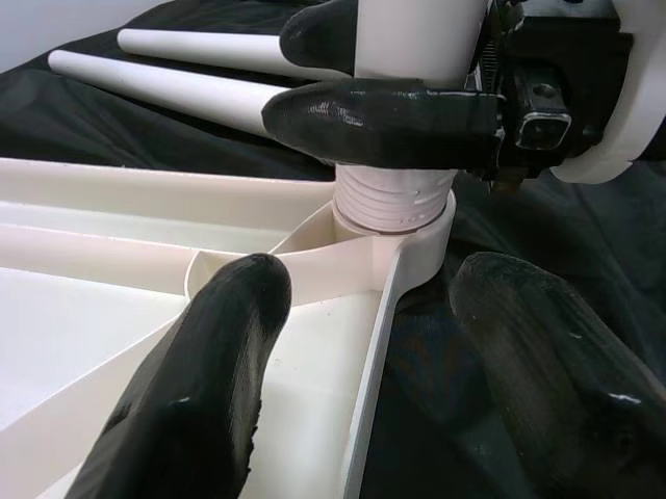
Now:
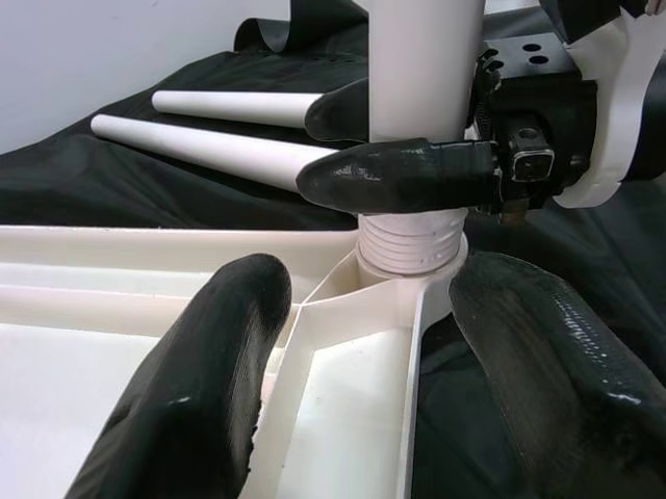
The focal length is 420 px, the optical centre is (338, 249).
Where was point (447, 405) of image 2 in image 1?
[421, 363]
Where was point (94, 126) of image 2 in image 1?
[51, 61]
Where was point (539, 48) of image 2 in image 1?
out of view
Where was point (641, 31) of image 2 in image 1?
out of view
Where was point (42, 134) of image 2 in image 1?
out of view
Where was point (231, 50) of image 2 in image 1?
out of view
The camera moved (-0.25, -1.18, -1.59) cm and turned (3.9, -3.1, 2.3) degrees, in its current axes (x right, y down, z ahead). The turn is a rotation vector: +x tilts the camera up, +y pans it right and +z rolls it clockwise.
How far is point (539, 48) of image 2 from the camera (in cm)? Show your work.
Match in image 1: out of view, so can't triangulate
Depth by eye: about 15.6 cm
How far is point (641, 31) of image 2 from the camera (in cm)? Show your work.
Match in image 1: out of view, so can't triangulate
Depth by eye: about 11.8 cm
